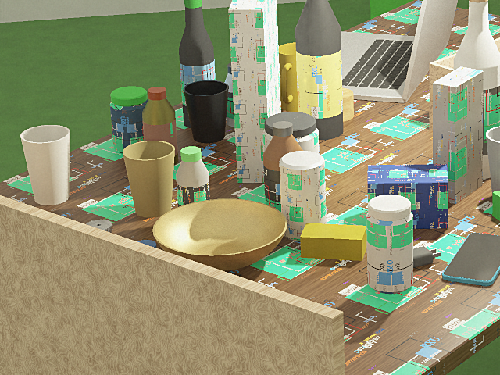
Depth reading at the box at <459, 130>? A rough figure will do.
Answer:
2.5 m
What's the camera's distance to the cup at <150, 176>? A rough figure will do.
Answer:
2.5 m
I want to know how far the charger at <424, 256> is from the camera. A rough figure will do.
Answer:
2.4 m
